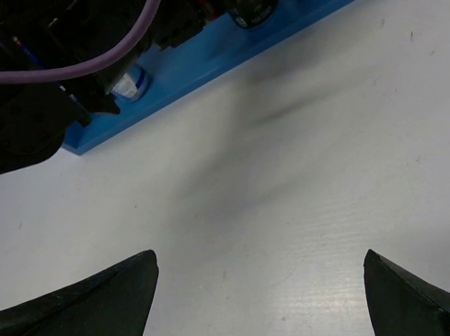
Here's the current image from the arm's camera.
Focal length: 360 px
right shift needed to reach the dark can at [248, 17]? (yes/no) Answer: No.
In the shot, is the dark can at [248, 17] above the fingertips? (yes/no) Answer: Yes.
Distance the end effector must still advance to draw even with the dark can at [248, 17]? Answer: 0.337 m.
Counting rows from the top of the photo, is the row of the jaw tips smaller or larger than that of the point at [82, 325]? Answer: Smaller.
